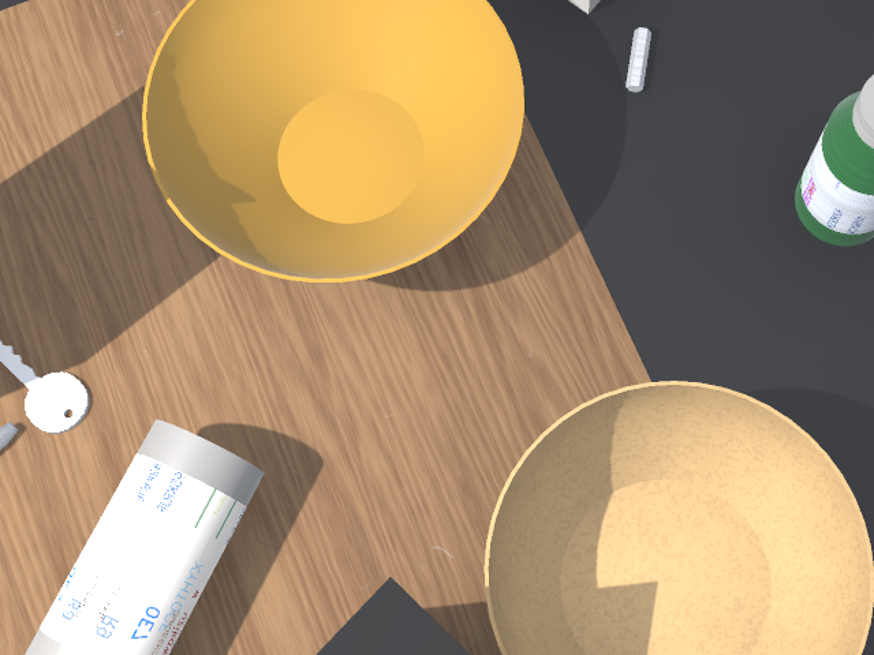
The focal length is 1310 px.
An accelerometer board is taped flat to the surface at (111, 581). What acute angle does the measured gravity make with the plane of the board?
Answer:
87 deg
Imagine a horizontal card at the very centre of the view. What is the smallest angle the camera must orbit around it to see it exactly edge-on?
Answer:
73 deg
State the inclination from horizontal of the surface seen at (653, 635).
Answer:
0 deg
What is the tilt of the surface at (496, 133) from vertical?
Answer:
37 deg
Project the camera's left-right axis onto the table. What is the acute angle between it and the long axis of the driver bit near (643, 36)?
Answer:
80 deg
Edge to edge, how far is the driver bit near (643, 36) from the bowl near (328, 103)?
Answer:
6.9 cm
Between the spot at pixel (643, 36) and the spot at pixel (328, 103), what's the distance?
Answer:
14.7 cm
